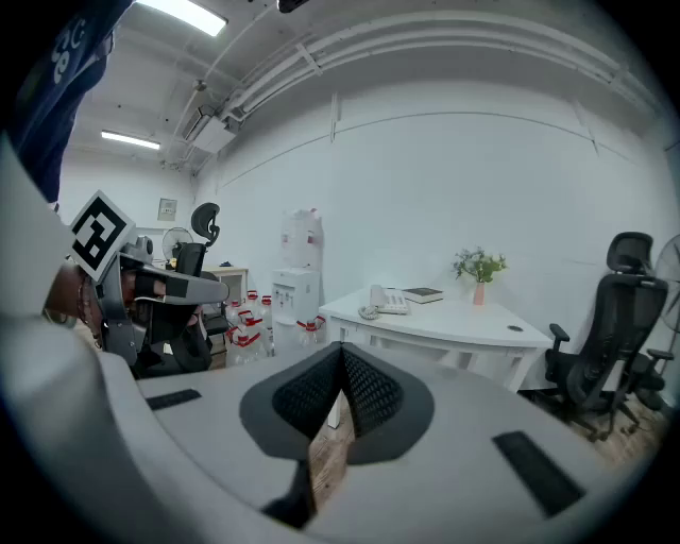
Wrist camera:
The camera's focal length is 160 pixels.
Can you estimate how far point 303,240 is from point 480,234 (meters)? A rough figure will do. 1.26 m
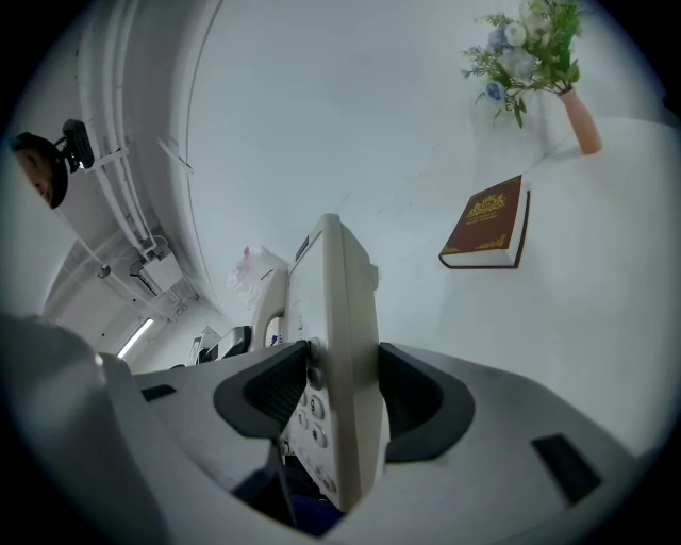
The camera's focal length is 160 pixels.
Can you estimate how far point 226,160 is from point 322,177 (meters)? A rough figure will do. 0.57 m
